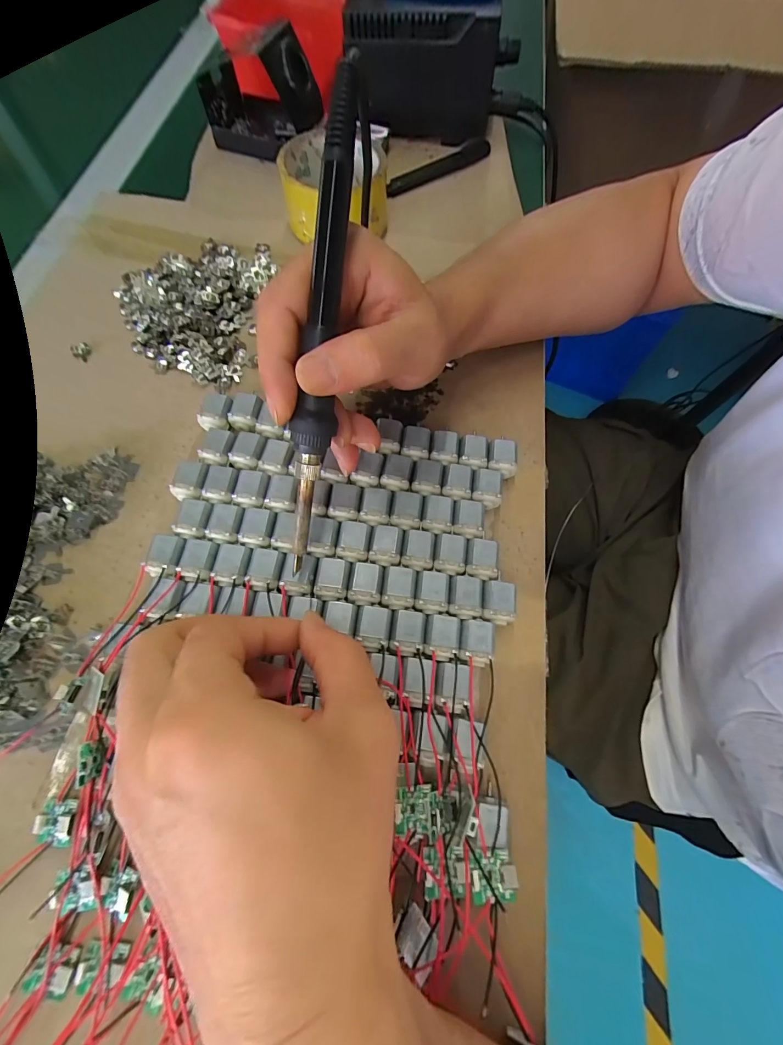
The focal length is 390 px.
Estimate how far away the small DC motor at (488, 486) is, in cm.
25.6
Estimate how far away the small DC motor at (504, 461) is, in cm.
26.3
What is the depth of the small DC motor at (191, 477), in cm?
24.7
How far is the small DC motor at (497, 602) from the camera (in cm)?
23.0
